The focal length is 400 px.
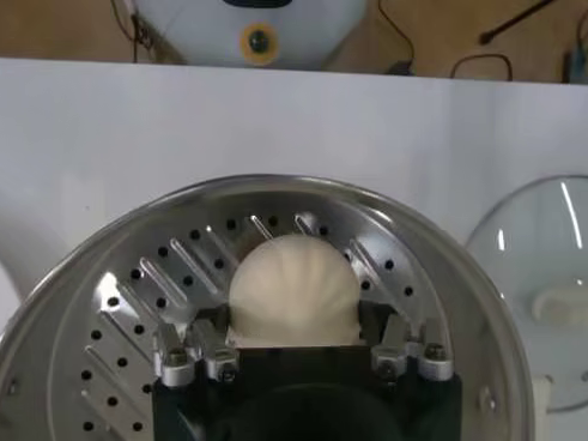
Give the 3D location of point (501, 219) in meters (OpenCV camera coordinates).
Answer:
(0.239, -0.001, 0.459)

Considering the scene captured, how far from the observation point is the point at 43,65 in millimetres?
362

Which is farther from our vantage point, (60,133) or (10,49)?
(10,49)

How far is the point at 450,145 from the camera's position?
0.442m

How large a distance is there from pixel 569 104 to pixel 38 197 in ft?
1.914

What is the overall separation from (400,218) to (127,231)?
0.443 feet

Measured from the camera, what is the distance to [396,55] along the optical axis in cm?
116.3

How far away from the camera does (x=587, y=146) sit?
0.472 metres

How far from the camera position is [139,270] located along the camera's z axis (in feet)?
0.825

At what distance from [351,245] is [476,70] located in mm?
1169

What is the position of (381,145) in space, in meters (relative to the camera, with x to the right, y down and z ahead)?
(0.094, -0.080, 0.429)

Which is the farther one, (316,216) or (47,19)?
(47,19)

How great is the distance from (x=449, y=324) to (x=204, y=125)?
0.938 ft

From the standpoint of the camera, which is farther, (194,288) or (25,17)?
(25,17)

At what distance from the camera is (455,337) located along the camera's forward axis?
28.4cm

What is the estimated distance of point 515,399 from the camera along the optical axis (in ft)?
0.736

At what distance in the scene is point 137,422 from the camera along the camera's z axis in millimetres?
265

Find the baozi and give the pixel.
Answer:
(295, 281)
